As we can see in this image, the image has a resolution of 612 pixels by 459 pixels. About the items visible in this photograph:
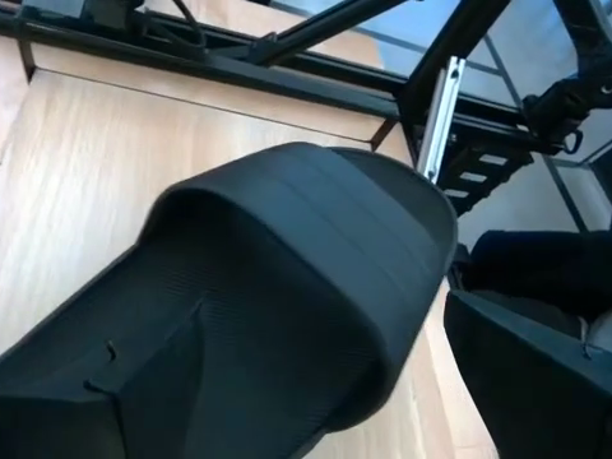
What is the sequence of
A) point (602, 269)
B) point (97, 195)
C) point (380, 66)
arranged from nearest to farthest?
1. point (97, 195)
2. point (380, 66)
3. point (602, 269)

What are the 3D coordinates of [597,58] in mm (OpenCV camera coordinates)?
(380, -224, 551)

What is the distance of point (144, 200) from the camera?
356 millimetres

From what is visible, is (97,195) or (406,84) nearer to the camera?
(97,195)

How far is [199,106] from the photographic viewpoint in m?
0.435

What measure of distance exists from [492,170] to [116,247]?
21.86 inches

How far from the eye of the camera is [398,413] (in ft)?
1.120

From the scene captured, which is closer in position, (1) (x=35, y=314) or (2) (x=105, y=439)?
(2) (x=105, y=439)

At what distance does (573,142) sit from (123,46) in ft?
2.162

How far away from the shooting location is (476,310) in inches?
3.61

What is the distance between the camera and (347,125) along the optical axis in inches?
20.02

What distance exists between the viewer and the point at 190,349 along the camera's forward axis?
88 mm

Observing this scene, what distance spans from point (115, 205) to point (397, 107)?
0.366 metres

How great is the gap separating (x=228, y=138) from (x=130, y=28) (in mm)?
153

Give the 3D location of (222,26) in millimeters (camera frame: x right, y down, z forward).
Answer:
(-104, -252, 508)

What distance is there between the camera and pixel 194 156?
400 millimetres

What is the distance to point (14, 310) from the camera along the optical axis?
274 millimetres
